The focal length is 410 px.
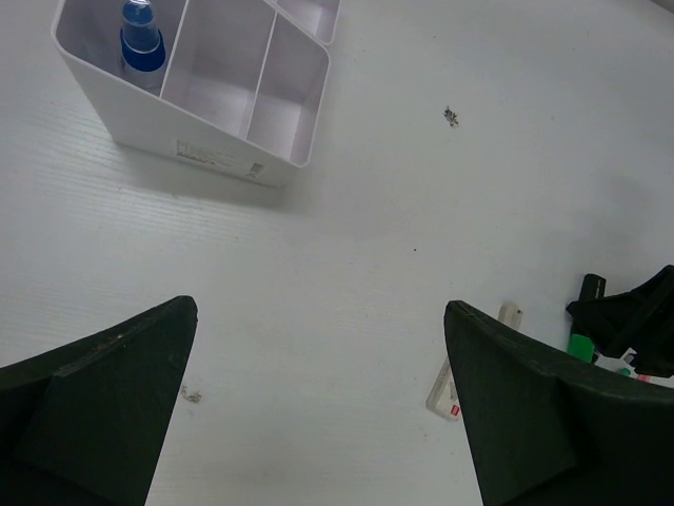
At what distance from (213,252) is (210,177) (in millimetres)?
62

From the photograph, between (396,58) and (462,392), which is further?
(396,58)

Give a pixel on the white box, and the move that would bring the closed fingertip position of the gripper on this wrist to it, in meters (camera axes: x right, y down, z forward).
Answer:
(211,148), offset (-0.079, -0.094, 0.133)

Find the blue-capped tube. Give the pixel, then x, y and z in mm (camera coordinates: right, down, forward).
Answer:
(140, 42), at (-103, -116, 218)

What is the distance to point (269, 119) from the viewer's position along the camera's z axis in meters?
0.353

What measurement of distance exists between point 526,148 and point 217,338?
0.376 m

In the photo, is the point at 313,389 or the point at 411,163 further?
the point at 411,163

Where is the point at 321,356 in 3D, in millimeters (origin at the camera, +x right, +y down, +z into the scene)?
(-10, 84, 356)

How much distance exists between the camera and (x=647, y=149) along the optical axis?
20.20 inches

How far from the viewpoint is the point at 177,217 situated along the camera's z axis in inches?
12.81

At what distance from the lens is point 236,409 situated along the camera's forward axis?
0.329 m

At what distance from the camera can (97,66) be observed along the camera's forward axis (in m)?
0.222

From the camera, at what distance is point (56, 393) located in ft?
0.249

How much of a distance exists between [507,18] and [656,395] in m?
0.507

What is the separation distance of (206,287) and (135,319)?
0.708ft

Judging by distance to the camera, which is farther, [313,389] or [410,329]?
[410,329]

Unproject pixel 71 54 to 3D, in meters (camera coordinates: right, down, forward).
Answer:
(-0.126, -0.099, 0.196)

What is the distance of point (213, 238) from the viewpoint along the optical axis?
0.333 m

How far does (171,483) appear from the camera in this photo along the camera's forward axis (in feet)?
1.017
